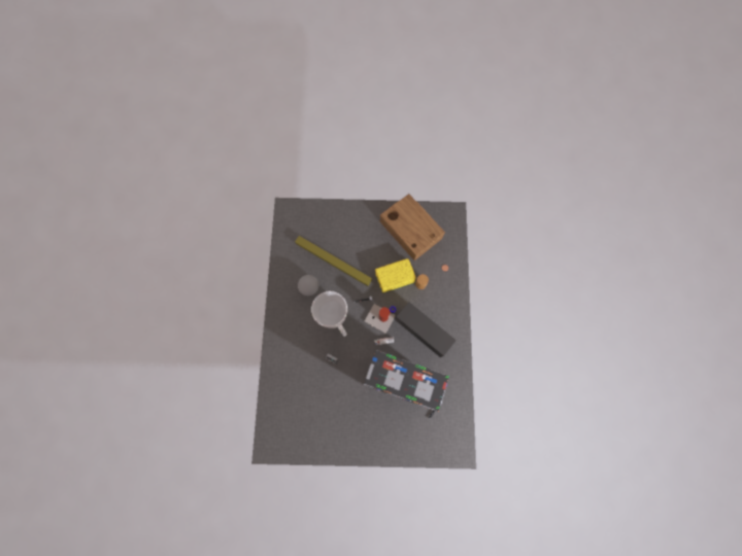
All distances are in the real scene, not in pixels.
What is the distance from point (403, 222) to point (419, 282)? 176 mm.
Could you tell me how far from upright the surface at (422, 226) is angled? 90 deg.
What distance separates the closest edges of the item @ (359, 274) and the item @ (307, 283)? 59 mm.
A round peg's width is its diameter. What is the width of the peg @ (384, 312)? 28 mm.
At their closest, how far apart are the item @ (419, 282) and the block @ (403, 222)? 56 mm.
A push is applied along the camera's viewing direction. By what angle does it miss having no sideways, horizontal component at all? 15 deg.
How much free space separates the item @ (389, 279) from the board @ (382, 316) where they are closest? 40 mm.
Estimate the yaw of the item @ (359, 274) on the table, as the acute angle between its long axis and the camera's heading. 60 deg.
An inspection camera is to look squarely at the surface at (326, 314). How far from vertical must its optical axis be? 1 deg.
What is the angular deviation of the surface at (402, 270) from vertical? 90 deg.
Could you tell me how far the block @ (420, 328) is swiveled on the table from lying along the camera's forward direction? 52 deg.
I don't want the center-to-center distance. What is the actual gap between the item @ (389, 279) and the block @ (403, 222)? 20 mm.
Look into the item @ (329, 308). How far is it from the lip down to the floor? 81 mm.
